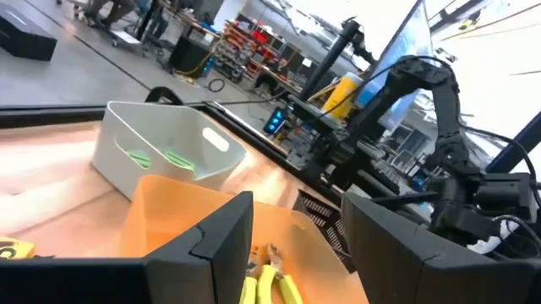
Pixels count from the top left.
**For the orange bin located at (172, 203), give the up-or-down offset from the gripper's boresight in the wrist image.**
It's 103 mm down.

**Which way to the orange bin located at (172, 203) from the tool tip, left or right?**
Left, that's it.

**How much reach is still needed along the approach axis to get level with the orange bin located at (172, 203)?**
176 mm in the pointing direction.

